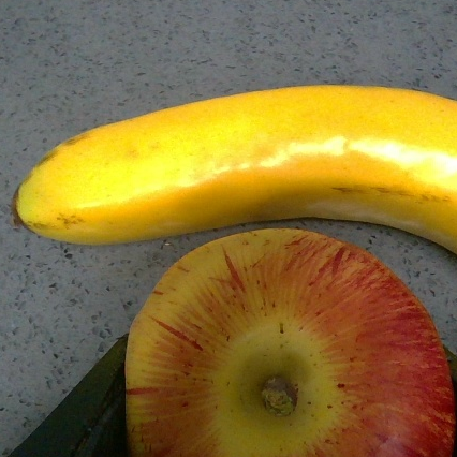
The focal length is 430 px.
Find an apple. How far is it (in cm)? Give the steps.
Pixel: (288, 379)
Edges: (126, 365), (447, 365)
Size in the image = 447 - 126 = 321 px
Actual size ≈ 5.7 cm
Distance from the camera = focal length × actual size / size in the image = 430 × 5.7 / 321 = 7.6 cm
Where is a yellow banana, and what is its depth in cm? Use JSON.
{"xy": [428, 165], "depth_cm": 11.6}
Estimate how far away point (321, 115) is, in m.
0.120
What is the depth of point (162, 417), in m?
0.071
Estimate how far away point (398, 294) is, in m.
0.077
